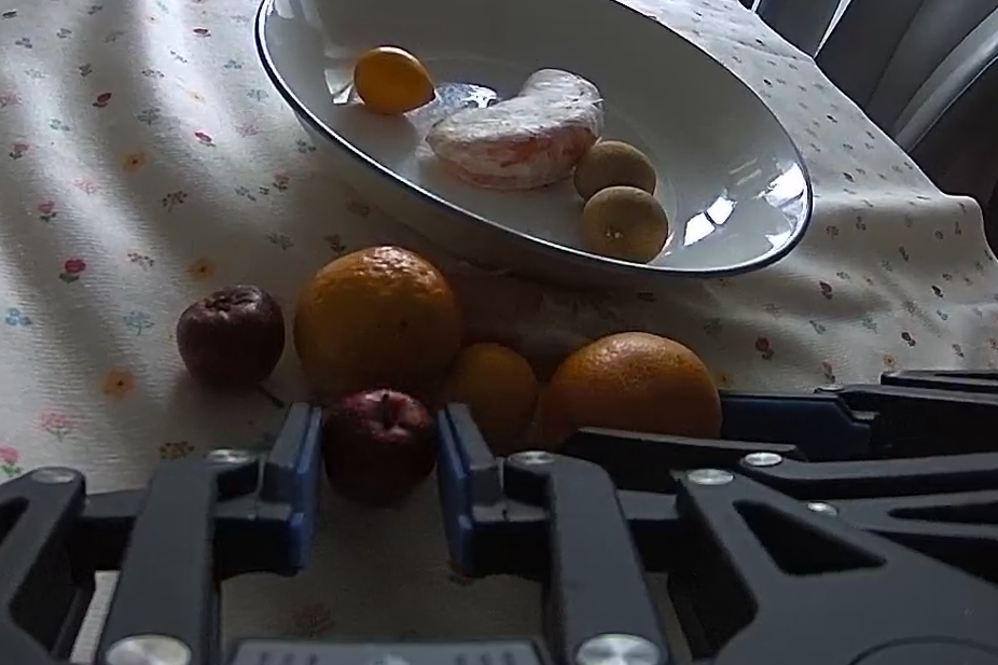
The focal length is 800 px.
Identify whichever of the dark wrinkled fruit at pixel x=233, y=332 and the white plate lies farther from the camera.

The white plate is farther.

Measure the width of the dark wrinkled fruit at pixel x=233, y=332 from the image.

Somewhere near 2.6 cm.

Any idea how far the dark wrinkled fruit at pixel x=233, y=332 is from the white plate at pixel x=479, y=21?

Around 21.3 cm.

